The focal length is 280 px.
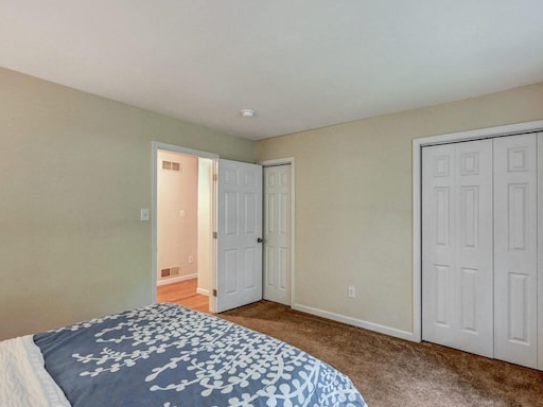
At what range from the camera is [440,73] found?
205 centimetres

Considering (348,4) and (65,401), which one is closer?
(65,401)

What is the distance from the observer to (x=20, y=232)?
2.32 meters

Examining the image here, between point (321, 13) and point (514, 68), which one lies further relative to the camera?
point (514, 68)

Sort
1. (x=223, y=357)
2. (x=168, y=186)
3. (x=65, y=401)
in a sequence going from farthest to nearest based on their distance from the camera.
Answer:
(x=168, y=186)
(x=223, y=357)
(x=65, y=401)

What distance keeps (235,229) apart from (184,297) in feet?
4.69

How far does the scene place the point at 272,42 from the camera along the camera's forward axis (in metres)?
1.78

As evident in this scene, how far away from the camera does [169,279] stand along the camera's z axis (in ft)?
16.8

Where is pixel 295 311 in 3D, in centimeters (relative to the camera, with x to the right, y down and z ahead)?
(33, 141, 368)

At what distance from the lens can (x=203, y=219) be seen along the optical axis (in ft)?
14.2

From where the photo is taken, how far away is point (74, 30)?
5.72ft

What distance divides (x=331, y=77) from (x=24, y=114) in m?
2.38

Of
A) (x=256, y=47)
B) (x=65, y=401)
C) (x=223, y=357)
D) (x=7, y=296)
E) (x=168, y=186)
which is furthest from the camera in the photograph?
(x=168, y=186)

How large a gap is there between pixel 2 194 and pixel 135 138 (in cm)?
111

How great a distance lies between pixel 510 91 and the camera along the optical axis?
2258 millimetres

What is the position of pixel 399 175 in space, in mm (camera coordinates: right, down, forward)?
(1353, -293, 2876)

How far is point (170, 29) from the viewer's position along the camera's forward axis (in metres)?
1.69

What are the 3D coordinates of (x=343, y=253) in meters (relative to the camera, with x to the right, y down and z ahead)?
(0.87, 0.60, 3.31)

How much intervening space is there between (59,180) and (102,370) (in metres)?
1.89

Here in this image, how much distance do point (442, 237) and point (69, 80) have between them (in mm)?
3552

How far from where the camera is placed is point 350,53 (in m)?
1.85

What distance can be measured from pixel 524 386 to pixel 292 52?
2.93 meters

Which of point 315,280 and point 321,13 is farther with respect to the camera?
point 315,280
